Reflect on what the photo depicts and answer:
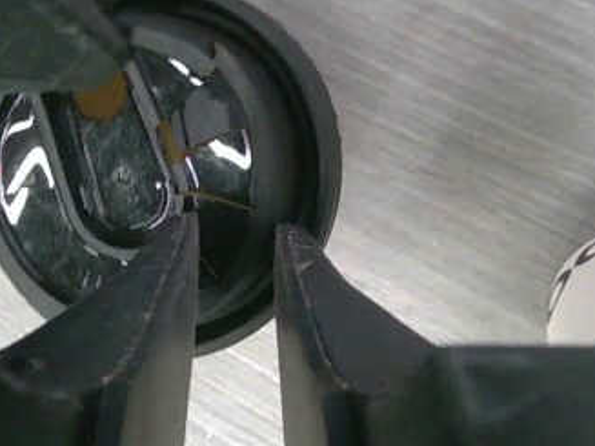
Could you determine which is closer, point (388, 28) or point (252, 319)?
point (252, 319)

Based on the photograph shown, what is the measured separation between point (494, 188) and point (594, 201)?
0.106ft

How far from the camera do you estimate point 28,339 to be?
84 millimetres

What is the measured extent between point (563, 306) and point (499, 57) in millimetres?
87

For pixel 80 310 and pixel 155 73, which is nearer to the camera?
pixel 80 310

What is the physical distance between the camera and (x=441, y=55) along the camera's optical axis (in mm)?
247

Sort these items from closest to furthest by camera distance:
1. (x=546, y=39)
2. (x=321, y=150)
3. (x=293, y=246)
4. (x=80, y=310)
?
(x=80, y=310) < (x=293, y=246) < (x=321, y=150) < (x=546, y=39)

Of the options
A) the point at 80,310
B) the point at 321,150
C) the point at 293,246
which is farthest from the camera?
the point at 321,150

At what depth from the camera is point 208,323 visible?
0.16m

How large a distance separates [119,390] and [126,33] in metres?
0.09

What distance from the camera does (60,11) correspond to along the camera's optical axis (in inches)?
4.31

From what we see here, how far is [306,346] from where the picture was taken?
0.09 meters

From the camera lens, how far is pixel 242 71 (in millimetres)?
135

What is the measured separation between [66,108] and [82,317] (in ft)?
0.23

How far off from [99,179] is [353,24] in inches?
5.28

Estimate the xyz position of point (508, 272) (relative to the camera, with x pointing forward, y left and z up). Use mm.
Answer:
(257, -73, -17)

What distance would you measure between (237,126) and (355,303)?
0.05 metres

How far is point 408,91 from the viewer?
0.25 meters

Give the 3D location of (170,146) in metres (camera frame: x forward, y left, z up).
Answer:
(0.143, 0.026, 0.016)

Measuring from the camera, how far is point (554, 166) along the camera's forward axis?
24.7cm

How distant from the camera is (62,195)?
152mm

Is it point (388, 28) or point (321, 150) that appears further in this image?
point (388, 28)

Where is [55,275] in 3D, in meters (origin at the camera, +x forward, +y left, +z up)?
(0.162, 0.056, -0.012)
